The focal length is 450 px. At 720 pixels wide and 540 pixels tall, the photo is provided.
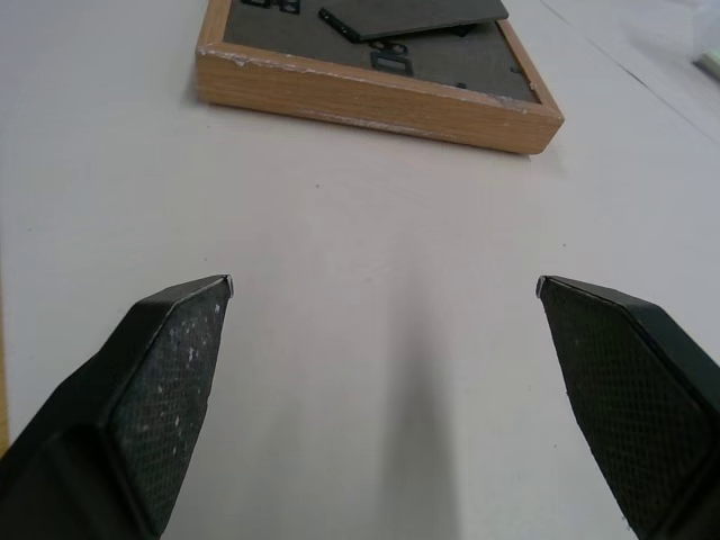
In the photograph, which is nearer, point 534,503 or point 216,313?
point 216,313

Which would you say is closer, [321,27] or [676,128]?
[321,27]

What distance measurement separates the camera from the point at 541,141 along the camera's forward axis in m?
0.213

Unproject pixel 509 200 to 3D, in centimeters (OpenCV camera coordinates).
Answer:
(6.9, -3.1, 19.8)

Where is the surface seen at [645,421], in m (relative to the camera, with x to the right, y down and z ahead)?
(0.044, 0.023, 0.066)

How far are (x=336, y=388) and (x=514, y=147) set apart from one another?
155mm

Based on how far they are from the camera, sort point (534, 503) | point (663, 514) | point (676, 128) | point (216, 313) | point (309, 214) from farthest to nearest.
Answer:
point (676, 128) > point (309, 214) > point (534, 503) > point (216, 313) > point (663, 514)

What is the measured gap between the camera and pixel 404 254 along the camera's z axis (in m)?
0.162

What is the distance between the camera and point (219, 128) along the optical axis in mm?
177

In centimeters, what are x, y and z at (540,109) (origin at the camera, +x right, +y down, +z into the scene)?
(8.6, -7.4, 20.4)

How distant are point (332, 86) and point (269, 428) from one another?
0.133m

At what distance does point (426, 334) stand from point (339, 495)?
56mm

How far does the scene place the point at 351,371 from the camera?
0.425 ft

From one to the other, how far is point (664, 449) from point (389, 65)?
0.178m

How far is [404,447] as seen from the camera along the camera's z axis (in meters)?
0.121

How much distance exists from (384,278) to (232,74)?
0.099m

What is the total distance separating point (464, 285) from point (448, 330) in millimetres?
21

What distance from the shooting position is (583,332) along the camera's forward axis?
8.4cm

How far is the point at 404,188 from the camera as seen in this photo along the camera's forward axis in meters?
0.185

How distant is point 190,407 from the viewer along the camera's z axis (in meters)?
0.076

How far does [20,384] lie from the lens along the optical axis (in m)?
0.106

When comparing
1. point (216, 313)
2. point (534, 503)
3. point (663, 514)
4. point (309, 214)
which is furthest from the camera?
point (309, 214)

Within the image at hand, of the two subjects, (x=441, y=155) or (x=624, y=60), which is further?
(x=624, y=60)
